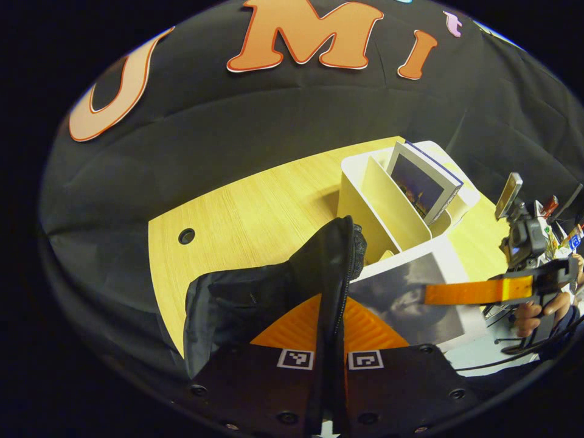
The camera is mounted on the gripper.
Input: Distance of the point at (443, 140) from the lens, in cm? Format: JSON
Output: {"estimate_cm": 77.6}
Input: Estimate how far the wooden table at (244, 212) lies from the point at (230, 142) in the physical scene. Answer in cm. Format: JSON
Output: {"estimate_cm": 21.8}
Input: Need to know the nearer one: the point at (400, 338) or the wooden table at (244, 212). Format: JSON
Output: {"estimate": "point at (400, 338)"}
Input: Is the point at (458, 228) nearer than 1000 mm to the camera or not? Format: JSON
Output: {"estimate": true}
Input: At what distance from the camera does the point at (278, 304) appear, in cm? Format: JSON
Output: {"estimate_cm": 30.0}
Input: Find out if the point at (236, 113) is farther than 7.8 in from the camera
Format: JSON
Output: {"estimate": true}
